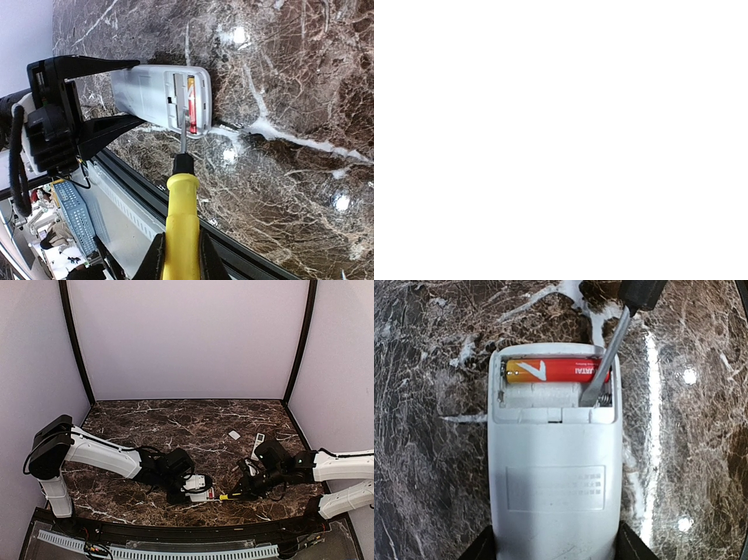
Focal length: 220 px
### How far away from the viewer does the white remote control at pixel (553,483) sit?
about 8 cm

### What's the depth of pixel (431,410) in this frame?
about 11 cm

### How far back from the lens is pixel (656,531)?
about 9 cm

### How far does pixel (431,410) sit from pixel (394,328)?
about 7 cm

### Are the camera and pixel (666,545) separated by more than 20 cm? Write 1 for yes and 0 for no.
0

### If I'm looking through this camera, how far away is pixel (472,352)?
about 11 cm

### How far is pixel (629,404) from where the picture was taken?
about 10 cm

### distance camera pixel (481,396)
about 10 cm

